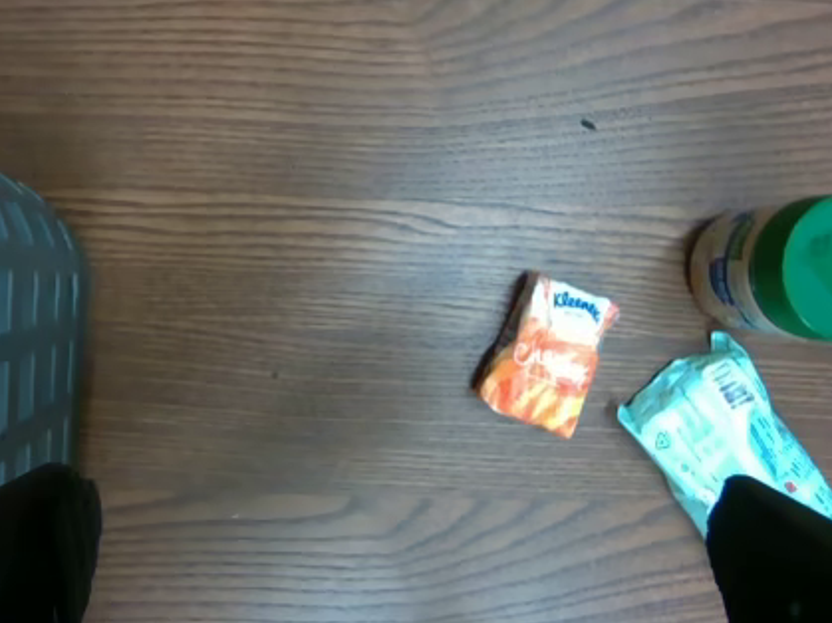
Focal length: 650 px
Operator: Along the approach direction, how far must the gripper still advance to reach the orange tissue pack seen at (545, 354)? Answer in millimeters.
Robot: Around 205 mm.
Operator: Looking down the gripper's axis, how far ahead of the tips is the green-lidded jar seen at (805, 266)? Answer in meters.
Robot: Around 0.180 m.
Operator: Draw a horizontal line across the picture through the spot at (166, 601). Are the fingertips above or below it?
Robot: Above.
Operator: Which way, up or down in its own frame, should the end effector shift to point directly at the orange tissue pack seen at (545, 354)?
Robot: Down.
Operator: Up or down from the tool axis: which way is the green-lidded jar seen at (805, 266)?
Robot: Down.
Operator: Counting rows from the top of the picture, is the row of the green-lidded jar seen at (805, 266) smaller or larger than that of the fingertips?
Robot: Smaller.
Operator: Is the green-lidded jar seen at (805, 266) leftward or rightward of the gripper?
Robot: Right.
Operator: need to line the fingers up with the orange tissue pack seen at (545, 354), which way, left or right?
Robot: Right.
